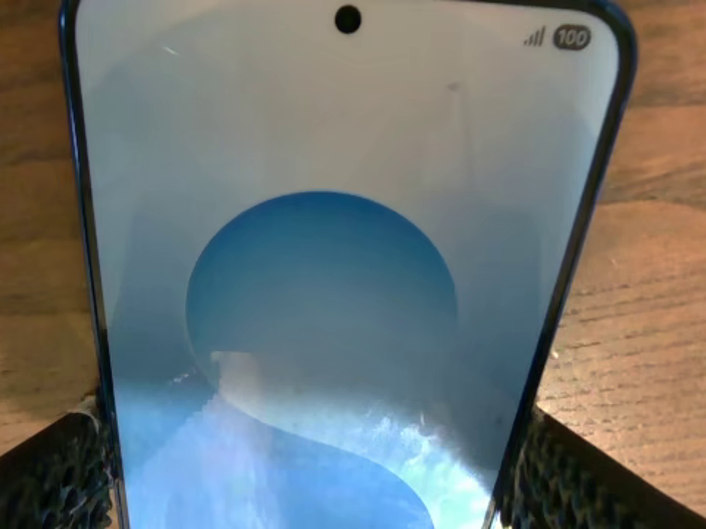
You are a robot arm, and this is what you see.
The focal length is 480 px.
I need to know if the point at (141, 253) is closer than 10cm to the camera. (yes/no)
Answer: Yes.
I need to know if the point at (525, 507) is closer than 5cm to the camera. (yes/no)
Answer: No.
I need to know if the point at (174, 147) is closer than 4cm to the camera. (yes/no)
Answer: No.
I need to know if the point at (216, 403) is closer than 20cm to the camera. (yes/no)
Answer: Yes.
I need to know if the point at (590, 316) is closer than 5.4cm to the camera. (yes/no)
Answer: No.
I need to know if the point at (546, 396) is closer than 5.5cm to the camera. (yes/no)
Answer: No.
